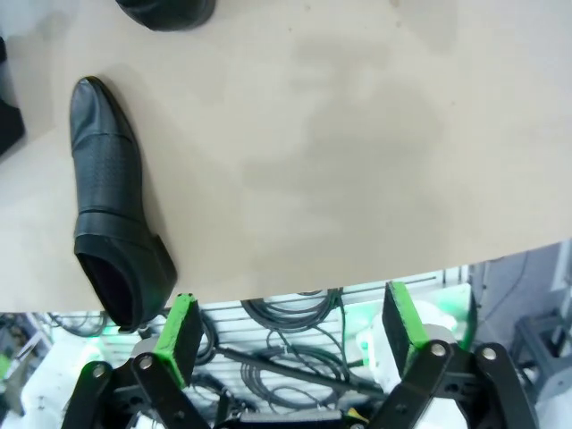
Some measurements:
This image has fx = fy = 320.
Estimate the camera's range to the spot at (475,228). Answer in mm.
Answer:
It's 311 mm away.
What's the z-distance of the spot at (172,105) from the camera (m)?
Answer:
Maybe 0.292 m.
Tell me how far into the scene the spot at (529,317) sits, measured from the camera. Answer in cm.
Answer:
That's 139.8 cm.
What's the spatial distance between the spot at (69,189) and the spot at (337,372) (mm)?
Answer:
587 mm or so.
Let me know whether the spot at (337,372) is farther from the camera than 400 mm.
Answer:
Yes.
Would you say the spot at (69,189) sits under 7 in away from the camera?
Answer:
No.
